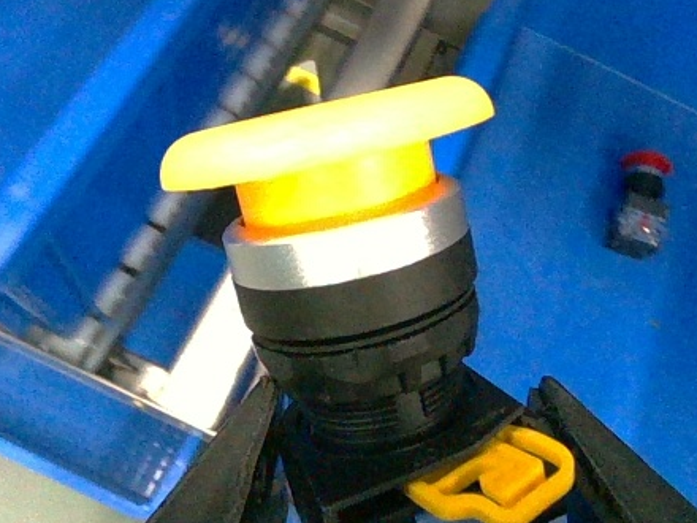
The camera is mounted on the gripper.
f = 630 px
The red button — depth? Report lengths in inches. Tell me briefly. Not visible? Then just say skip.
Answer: 17.8 inches or so.
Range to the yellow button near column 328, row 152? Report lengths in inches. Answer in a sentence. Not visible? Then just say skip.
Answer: It's about 2.7 inches away.
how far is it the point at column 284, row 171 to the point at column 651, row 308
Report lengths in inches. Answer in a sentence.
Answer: It comes to 17.3 inches.
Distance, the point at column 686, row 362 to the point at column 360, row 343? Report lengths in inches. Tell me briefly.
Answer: Roughly 17.2 inches.
